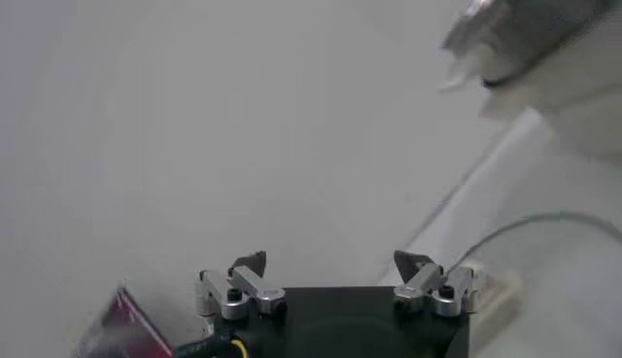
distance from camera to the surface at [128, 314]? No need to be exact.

Around 65 cm.

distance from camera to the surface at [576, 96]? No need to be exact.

Around 29 cm.

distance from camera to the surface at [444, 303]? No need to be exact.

Around 15 cm.

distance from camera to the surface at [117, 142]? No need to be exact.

Around 70 cm.

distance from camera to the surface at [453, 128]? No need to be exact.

Around 64 cm.

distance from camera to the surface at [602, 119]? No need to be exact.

Around 29 cm.

